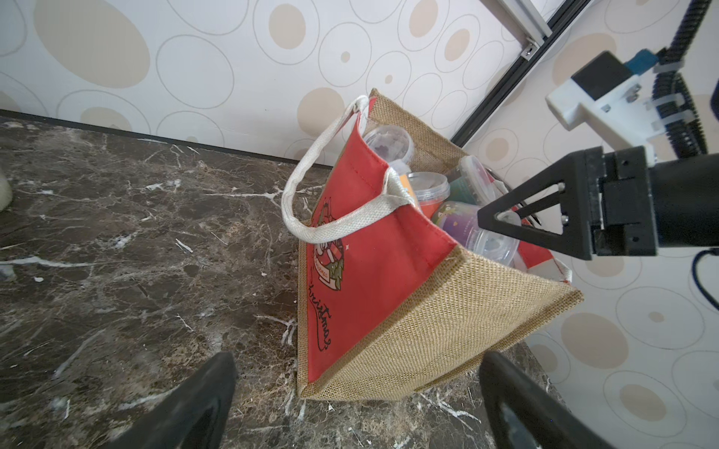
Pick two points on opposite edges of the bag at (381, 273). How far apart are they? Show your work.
Actual size ≈ 29.9 cm
Endpoints: (294, 169), (464, 372)
Apparent size = √((464 - 294)² + (372 - 169)²) = 265 px
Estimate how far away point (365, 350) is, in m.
0.216
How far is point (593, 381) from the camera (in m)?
0.530
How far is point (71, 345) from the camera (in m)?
0.222
